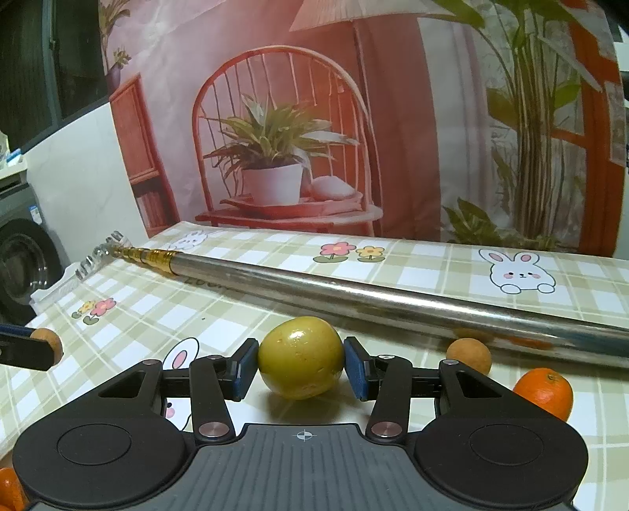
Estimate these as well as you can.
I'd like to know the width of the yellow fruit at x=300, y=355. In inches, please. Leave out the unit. 1.7
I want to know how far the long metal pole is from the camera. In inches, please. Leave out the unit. 6.3
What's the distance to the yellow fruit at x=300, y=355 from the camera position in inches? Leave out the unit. 5.2
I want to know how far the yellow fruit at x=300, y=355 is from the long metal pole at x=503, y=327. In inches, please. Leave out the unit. 5.4
